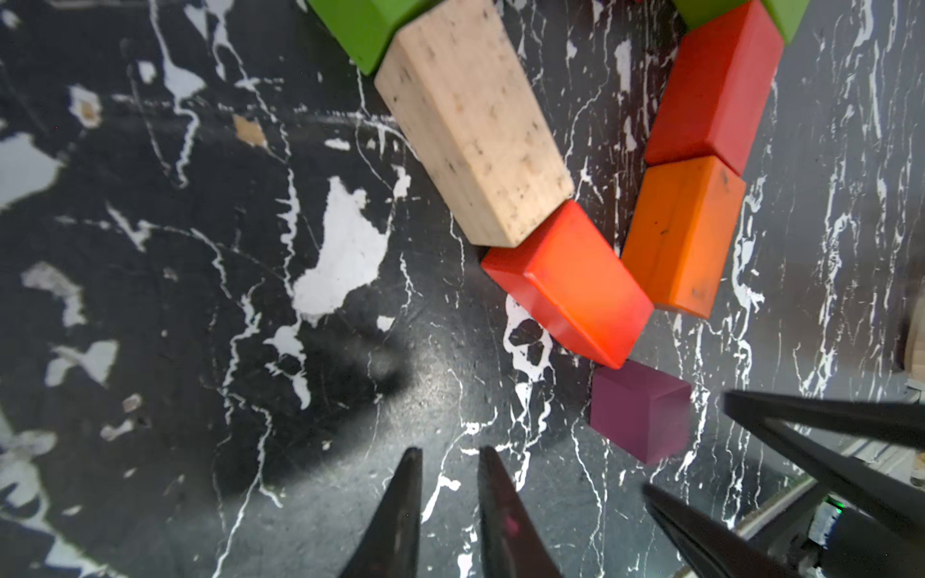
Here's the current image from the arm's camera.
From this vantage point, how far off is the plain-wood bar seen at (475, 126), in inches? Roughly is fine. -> 3 in
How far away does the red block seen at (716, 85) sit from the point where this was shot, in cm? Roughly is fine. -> 13 cm
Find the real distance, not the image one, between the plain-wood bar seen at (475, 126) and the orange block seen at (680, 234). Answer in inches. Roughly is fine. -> 4 in
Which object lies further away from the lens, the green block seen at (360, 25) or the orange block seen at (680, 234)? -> The orange block
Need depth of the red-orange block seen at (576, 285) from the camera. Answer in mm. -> 107 mm
